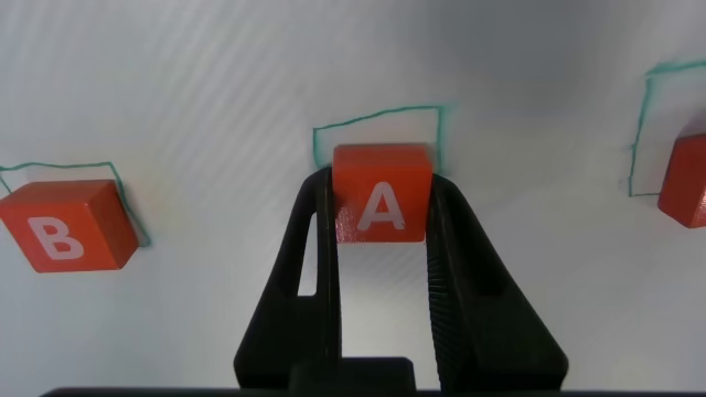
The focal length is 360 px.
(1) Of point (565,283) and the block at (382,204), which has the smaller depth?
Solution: the block at (382,204)
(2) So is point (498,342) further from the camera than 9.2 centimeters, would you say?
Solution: no
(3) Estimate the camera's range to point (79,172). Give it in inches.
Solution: about 4.8 inches
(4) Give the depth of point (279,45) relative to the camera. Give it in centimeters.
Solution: about 10.3 centimeters
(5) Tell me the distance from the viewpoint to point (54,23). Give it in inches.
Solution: about 3.9 inches
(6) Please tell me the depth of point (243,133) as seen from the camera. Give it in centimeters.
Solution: about 11.6 centimeters
